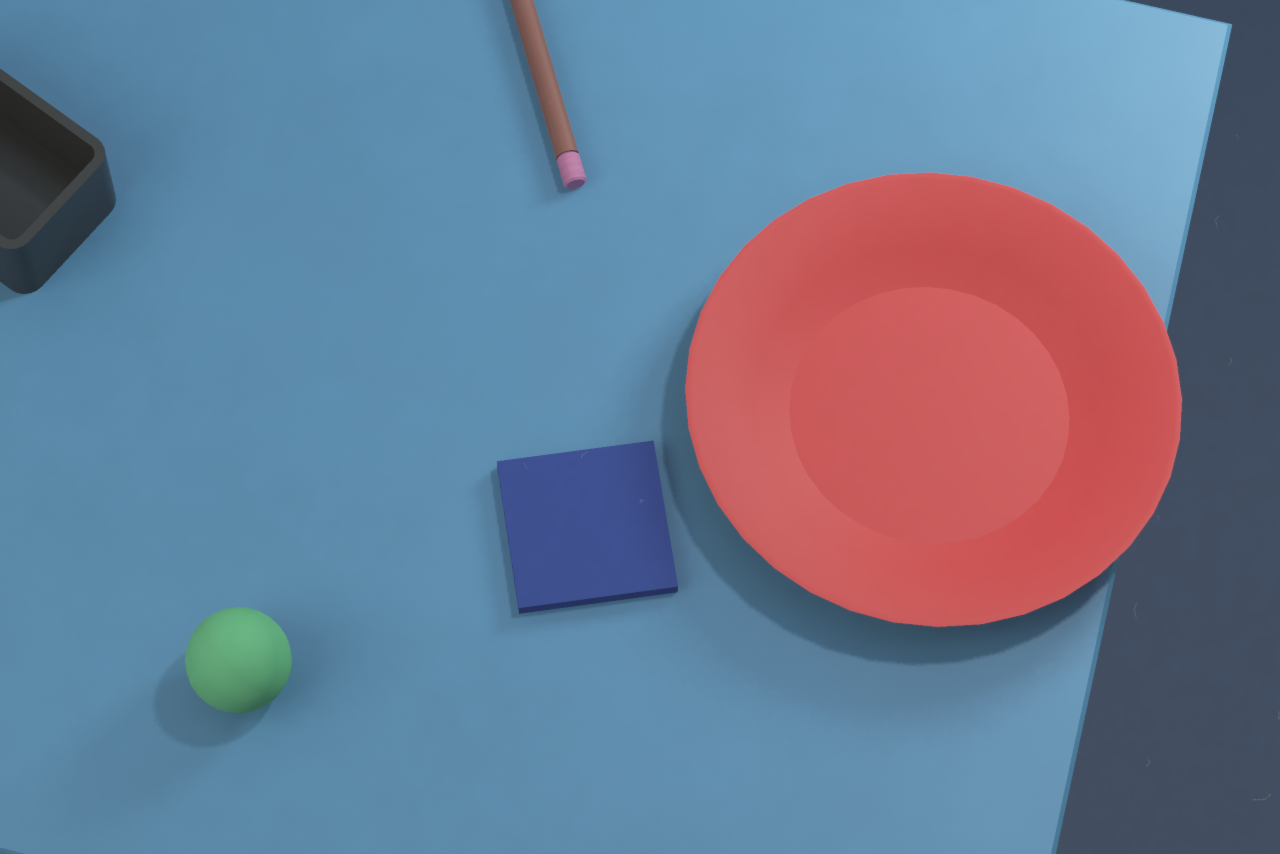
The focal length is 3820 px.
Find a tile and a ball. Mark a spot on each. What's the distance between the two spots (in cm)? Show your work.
Tile: pixel (587, 527), depth: about 158.4 cm
Ball: pixel (238, 660), depth: about 152.1 cm
Gap across the image: about 14.7 cm
Depth gap = 158.4 - 152.1 = 6.3 cm
Distance = sqrt(gap across the image^2 + depth gap^2) = sqrt(14.7^2 + 6.3^2) = 16.0 cm
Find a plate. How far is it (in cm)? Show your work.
Position in the image: (933, 399)
Edges: (687, 375), (1180, 424)
Size in the image = sqrt((1180 - 687)^2 + (424 - 375)^2) = 495 px
Physical size: about 20.6 cm
Depth = focal length * physical size / size in the image = 3820 * 20.6 / 495 = 159.0 cm
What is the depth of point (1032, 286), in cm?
162.9
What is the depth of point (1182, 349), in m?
2.420
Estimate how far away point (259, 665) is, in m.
1.523
